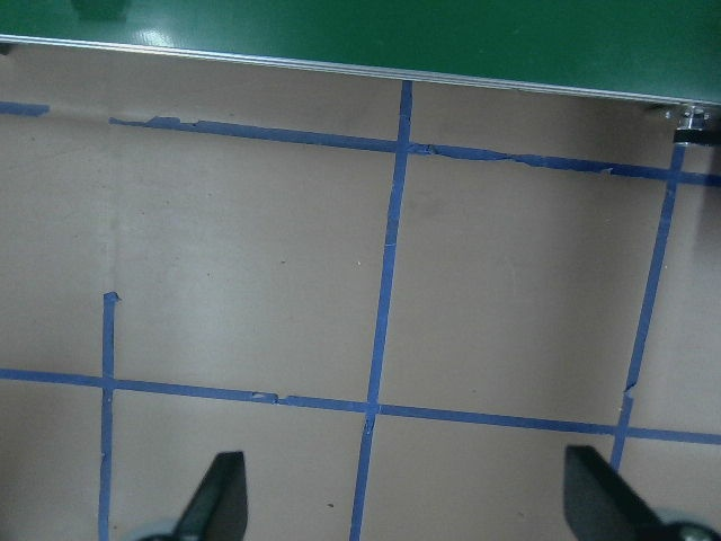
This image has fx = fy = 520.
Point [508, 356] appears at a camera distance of 19.0 in.
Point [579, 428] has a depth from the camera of 19.5 in.
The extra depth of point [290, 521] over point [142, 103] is 2.8 in.
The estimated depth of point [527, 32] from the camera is 14.5 in.
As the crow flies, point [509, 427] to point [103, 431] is 15.1 in.
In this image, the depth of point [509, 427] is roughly 19.5 in.
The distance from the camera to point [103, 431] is 19.5 in.
